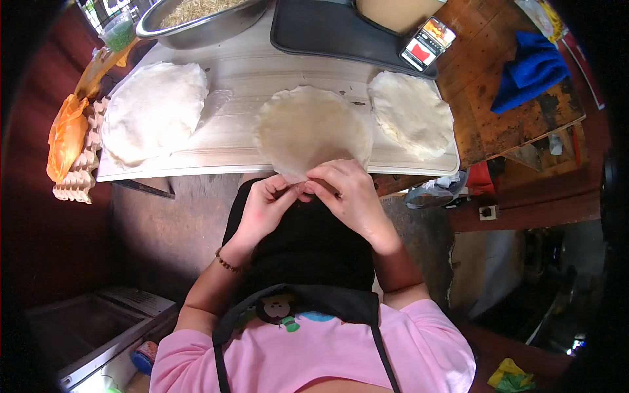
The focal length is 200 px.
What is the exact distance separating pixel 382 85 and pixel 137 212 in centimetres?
140.8

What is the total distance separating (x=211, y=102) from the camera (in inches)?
12.37

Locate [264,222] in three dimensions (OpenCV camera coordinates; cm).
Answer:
(-6.4, 3.6, 27.4)

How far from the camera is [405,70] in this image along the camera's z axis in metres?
0.393

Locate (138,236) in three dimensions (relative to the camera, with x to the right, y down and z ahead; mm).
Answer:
(-1057, 245, 884)

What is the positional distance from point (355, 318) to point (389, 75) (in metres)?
0.453

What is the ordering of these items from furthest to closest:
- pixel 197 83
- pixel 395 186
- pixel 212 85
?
pixel 395 186 → pixel 212 85 → pixel 197 83

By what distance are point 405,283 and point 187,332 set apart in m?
0.371

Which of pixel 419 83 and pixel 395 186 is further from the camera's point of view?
pixel 395 186

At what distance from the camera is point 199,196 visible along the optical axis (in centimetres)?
100.2

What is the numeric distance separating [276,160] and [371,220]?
163 mm

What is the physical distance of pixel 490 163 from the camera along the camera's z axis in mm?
578

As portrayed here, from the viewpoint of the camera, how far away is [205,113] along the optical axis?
312mm

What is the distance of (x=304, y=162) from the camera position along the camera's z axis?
13.04 inches

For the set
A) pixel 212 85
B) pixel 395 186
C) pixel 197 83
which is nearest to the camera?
pixel 197 83

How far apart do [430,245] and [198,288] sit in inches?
51.93

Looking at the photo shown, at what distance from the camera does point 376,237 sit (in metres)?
0.277

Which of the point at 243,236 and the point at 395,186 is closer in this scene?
the point at 243,236

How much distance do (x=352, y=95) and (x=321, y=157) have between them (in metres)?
0.154

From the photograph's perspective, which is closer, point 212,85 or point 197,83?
point 197,83

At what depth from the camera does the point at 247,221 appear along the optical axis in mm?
273

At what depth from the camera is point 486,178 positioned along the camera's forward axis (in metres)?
0.604

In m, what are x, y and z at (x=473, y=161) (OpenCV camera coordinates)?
(0.366, -0.079, 0.334)
